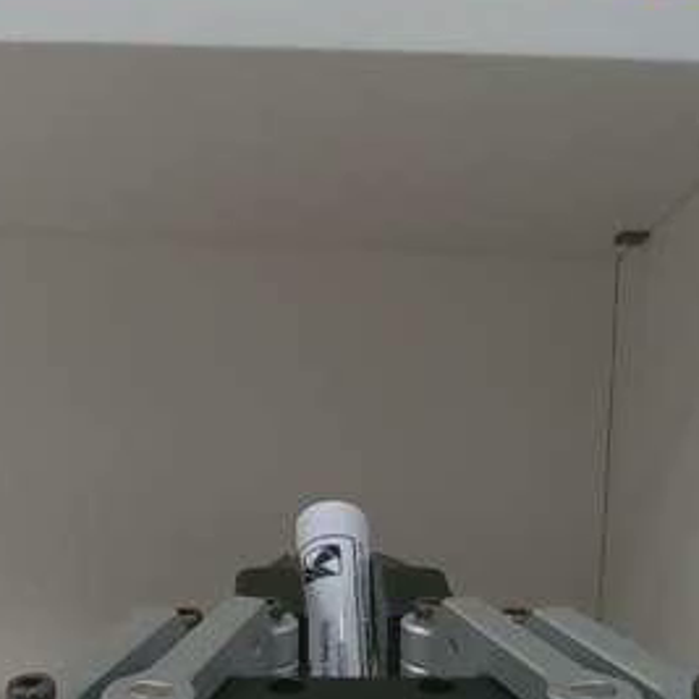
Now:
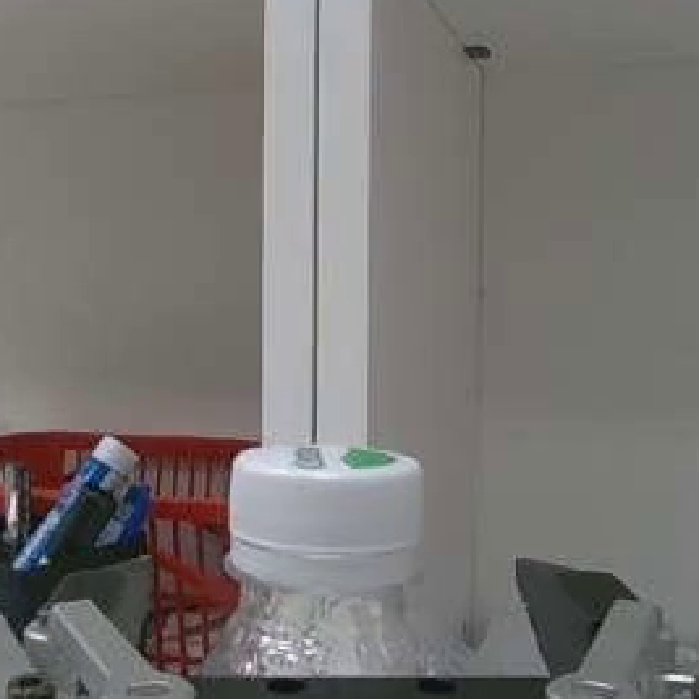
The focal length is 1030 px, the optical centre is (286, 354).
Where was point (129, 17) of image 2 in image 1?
[414, 149]
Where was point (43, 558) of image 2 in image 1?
out of view
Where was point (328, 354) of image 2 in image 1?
out of view
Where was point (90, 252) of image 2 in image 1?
[154, 440]
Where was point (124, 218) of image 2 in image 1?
[208, 399]
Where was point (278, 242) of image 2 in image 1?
out of view
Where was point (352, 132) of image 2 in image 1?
out of view
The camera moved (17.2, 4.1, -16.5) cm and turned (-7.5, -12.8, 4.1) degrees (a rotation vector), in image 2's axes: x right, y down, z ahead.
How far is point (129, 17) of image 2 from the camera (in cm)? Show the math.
Same point in image 1: (414, 149)
Lens distortion: small
Without the rotation = (414, 149) rotated by (7.5, 12.8, -4.1) degrees = (646, -30)
Disparity in x = 646 − 129 = 517 px
Pixels from centre = 646 − 286 = 360 px
Depth = (focal length × move right − pixels from centre × move ahead) ÷ disparity = (1030 × 17.2 − 360 × (-16.5)) ÷ 517 = (17716 − (-5940)) ÷ 517 = 23656 ÷ 517 = 45.8 cm
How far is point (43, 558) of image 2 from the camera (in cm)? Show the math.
Same point in image 1: out of view, so can't triangulate
Depth ≈ 37.9 cm
